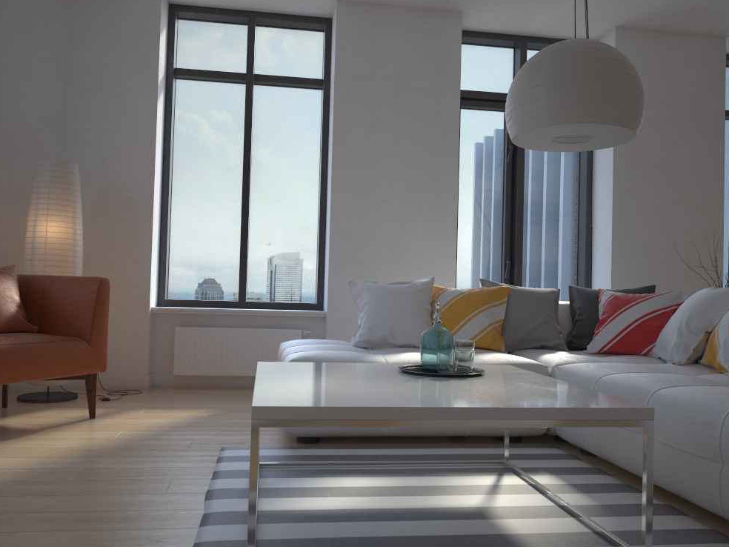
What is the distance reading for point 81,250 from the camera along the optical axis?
4331mm

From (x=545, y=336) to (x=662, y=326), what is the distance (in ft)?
2.13

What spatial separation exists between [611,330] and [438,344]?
5.61 feet

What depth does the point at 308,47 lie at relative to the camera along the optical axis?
18.0ft

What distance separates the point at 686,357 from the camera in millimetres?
3159

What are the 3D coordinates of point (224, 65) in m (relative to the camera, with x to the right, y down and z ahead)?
(-1.14, -1.70, 5.39)

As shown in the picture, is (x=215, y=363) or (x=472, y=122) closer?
(x=215, y=363)

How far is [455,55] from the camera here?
5.19 metres

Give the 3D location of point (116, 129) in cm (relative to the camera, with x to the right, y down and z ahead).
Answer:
(-181, -105, 479)

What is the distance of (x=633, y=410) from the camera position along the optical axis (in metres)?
1.79

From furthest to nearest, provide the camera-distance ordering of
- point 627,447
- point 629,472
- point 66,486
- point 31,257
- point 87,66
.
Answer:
point 87,66
point 31,257
point 629,472
point 627,447
point 66,486

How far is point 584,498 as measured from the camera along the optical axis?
94.4 inches

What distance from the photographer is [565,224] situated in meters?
5.78

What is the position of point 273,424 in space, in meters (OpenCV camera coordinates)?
(-0.23, 0.38, 1.65)

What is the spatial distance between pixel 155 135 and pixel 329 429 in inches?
110

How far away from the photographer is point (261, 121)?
213 inches

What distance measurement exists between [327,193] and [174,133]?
132 cm

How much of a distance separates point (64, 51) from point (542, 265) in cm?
415

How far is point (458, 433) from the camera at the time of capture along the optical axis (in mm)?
3244

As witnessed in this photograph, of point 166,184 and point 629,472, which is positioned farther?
point 166,184

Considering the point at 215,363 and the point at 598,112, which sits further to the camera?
the point at 215,363

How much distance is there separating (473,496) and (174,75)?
13.8 ft

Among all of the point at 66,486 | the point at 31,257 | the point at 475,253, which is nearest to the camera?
the point at 66,486
